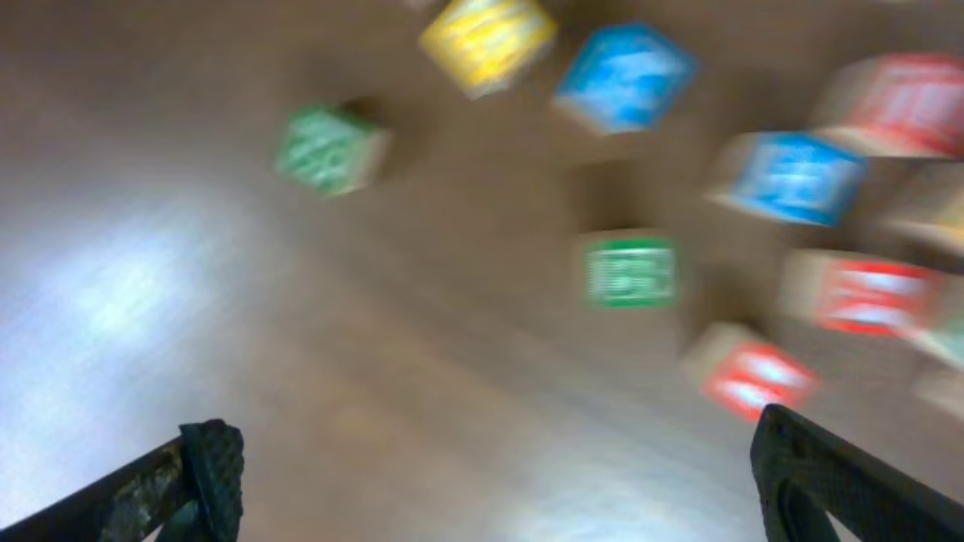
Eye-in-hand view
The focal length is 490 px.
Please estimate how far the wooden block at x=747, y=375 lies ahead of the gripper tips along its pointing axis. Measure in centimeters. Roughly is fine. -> 10 centimeters
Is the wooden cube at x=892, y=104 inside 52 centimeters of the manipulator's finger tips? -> Yes
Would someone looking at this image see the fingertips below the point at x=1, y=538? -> No
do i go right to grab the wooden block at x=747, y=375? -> Yes
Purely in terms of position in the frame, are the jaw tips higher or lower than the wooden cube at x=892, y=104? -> Lower
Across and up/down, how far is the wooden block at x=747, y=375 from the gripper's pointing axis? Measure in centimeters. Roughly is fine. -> 12 centimeters to the right and 6 centimeters down
